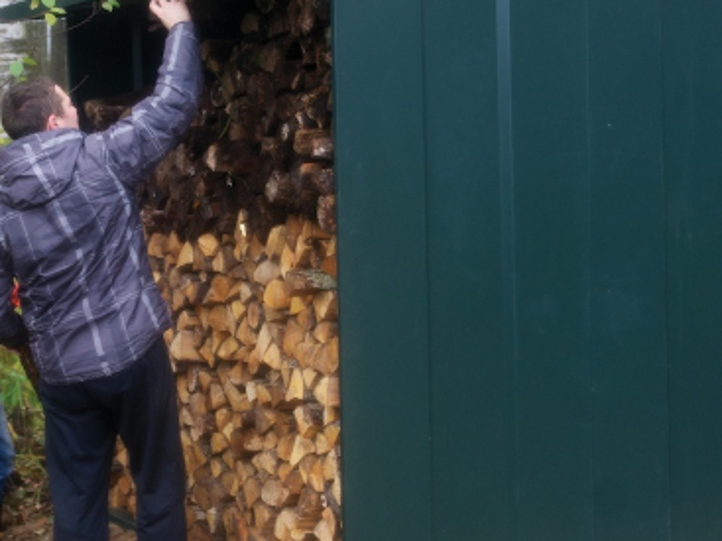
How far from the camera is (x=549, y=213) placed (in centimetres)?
455

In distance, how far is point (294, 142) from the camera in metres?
4.50

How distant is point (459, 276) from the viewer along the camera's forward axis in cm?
444

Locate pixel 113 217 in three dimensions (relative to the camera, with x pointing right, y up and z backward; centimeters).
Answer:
(-86, 19, -428)

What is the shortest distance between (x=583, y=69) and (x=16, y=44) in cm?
643

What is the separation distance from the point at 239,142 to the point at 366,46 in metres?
0.94

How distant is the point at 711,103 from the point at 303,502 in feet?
7.24

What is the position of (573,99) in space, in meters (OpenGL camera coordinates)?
(0.79, 0.63, -4.57)

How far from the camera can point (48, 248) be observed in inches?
167

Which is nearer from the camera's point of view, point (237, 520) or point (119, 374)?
point (119, 374)

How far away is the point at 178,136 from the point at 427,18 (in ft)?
3.20

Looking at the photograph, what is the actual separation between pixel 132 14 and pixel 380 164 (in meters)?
2.30

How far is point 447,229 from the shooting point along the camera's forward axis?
4.41 metres

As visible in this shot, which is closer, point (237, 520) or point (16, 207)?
point (16, 207)

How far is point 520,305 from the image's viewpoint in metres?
4.52

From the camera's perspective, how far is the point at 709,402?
16.0 feet

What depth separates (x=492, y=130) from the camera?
4.46 m

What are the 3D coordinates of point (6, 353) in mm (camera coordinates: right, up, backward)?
(-2151, -502, -7450)

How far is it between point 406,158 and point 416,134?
0.09 metres

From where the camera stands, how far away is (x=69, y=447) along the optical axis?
4.42 meters
